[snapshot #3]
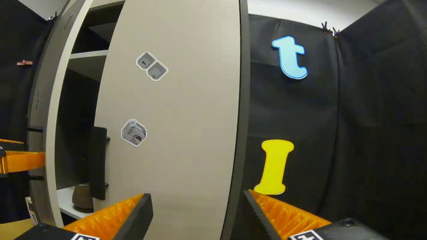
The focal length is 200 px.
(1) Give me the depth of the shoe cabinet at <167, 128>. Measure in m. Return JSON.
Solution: {"estimate_m": 0.309}
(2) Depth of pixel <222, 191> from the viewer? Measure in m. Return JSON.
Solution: {"estimate_m": 0.293}
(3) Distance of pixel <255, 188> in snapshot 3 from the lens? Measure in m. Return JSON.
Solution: {"estimate_m": 0.846}
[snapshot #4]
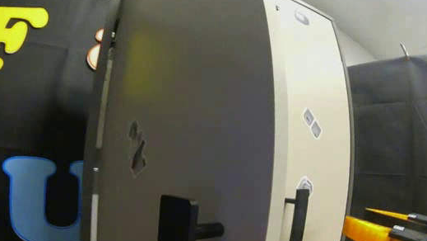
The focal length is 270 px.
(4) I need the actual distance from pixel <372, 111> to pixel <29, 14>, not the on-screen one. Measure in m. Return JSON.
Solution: {"estimate_m": 1.592}
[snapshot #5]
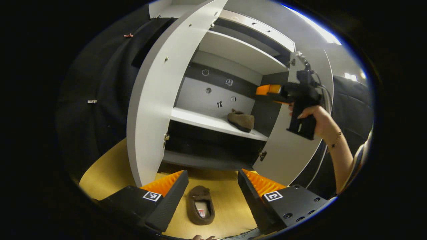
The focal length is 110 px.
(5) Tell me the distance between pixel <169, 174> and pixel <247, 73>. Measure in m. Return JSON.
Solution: {"estimate_m": 0.814}
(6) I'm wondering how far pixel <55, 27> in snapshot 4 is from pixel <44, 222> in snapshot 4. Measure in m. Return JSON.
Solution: {"estimate_m": 0.740}
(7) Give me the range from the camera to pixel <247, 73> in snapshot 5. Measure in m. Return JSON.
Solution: {"estimate_m": 0.619}
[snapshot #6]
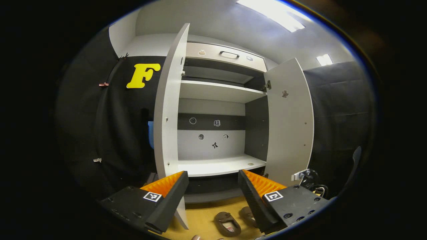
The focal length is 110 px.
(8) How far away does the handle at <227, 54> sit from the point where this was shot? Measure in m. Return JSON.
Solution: {"estimate_m": 0.481}
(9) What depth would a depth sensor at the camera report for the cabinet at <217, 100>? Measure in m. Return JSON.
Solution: {"estimate_m": 0.725}
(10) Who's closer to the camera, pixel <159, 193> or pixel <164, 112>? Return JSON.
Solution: {"estimate": "pixel <159, 193>"}
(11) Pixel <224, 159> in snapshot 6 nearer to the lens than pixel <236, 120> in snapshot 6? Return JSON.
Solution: {"estimate": true}
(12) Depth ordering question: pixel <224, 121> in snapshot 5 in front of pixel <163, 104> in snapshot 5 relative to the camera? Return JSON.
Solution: {"estimate": false}
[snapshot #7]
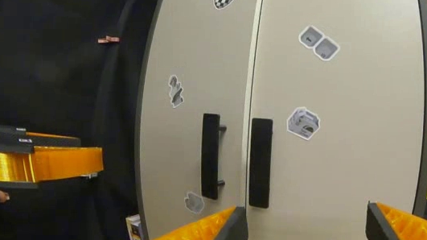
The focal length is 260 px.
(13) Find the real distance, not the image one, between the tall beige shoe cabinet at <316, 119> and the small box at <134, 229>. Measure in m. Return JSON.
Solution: {"estimate_m": 0.637}
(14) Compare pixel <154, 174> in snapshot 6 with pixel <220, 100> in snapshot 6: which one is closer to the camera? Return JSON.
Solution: {"estimate": "pixel <154, 174> in snapshot 6"}
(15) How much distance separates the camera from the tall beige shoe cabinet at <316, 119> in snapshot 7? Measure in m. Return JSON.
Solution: {"estimate_m": 0.337}
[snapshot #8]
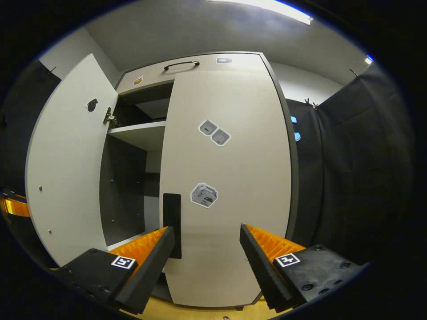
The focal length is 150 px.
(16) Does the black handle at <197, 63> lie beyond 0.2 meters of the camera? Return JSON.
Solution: {"estimate": true}
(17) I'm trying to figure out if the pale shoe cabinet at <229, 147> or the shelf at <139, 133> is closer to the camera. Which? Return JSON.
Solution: {"estimate": "pale shoe cabinet"}
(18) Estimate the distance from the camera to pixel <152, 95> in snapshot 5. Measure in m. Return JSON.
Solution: {"estimate_m": 0.140}
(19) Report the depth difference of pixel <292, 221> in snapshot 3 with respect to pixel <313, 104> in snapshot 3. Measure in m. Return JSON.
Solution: {"estimate_m": -0.786}
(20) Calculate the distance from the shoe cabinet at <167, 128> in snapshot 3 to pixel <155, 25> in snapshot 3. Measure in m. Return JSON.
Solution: {"estimate_m": 0.236}
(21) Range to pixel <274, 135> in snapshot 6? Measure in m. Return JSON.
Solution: {"estimate_m": 0.477}
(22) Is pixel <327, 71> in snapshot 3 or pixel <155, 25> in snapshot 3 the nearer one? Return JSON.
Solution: {"estimate": "pixel <155, 25> in snapshot 3"}
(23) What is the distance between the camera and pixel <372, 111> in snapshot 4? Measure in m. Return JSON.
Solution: {"estimate_m": 1.232}
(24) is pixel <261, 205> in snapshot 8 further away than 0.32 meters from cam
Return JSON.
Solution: {"estimate": false}
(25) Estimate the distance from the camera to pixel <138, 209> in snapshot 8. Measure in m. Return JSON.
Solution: {"estimate_m": 0.507}
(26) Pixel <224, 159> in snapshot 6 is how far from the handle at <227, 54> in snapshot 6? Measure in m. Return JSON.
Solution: {"estimate_m": 0.704}
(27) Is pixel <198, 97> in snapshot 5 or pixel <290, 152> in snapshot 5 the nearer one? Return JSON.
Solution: {"estimate": "pixel <290, 152> in snapshot 5"}
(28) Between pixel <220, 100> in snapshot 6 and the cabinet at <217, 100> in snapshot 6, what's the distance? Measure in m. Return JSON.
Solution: {"estimate_m": 0.032}
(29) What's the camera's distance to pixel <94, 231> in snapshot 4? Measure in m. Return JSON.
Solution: {"estimate_m": 0.309}
